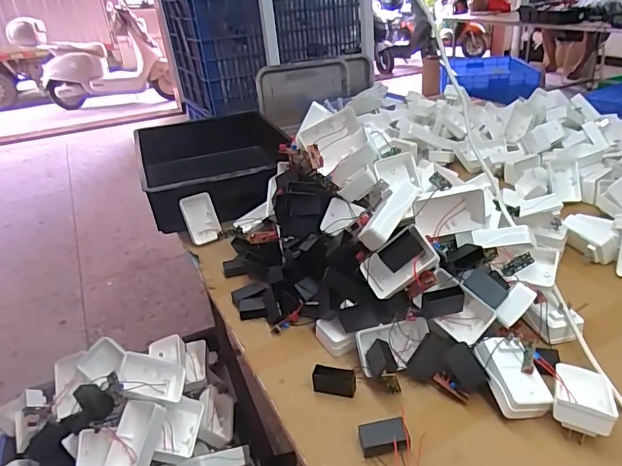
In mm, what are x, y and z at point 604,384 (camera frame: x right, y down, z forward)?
(324, 167, 488)

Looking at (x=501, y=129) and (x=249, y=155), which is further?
(x=249, y=155)

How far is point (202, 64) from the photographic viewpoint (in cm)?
154.4

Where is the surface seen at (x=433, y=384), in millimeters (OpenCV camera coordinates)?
(144, 178, 535)

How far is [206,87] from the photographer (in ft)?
5.176

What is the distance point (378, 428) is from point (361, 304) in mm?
155

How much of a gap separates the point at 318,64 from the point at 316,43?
308 mm

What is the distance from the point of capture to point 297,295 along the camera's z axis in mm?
656

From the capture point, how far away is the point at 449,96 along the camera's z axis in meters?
1.223

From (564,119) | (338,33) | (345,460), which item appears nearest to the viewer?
(345,460)

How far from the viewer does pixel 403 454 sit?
0.467 m

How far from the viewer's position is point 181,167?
1.345 metres

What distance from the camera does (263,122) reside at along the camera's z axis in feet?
4.417

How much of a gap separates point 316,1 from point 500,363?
1429 millimetres

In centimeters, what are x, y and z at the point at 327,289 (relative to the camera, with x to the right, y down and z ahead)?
(2.3, 7.5, 61.6)

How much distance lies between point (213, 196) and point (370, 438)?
1.908 feet

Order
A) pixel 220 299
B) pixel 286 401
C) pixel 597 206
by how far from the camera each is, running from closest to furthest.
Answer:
pixel 286 401, pixel 220 299, pixel 597 206

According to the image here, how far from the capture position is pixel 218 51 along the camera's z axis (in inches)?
60.03

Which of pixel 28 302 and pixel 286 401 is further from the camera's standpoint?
pixel 28 302

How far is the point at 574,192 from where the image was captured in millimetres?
905

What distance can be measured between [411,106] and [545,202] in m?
0.523

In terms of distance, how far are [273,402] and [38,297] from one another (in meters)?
1.983

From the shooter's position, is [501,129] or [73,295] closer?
[501,129]
